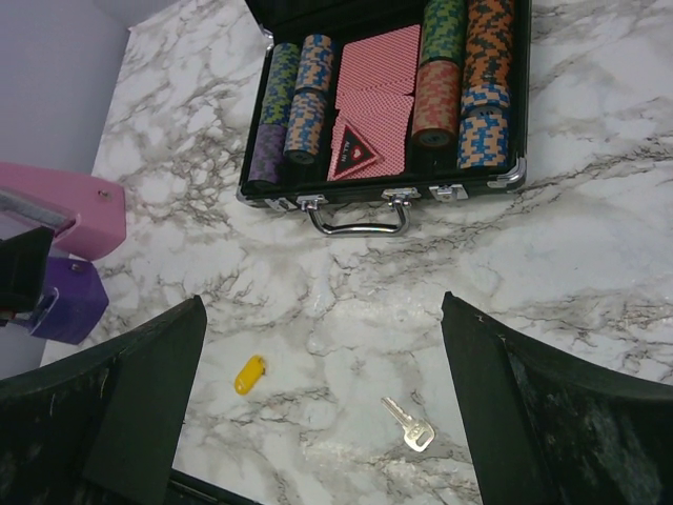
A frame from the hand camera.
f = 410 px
Input: does pixel x=512, y=139 sit closer to the lens than pixel x=153, y=186 does
Write 1 for yes and 0 for no.
Output: 1
Input: does pixel x=159, y=443 sit closer to the lens than pixel x=266, y=361 does
Write 1 for yes and 0 for no.
Output: 1
Input: does pixel x=443, y=169 sit closer to the lens than pixel x=9, y=182 does
Write 1 for yes and 0 for no.
Output: 1
Input: Would you say pixel x=242, y=451 sits under 300 millimetres away from the camera? Write 1 for yes and 0 for no.
Output: 0
Input: How far is pixel x=153, y=186 away from pixel x=266, y=361 in mm? Reply in plain English.
Output: Pixel x=266, y=361 lies at a distance from pixel x=153, y=186 of about 347 millimetres.
Input: Pixel x=443, y=169 is how far from pixel x=512, y=139 in mm? Reply in plain English.
Output: The vector from pixel x=512, y=139 to pixel x=443, y=169 has a length of 66 millimetres.
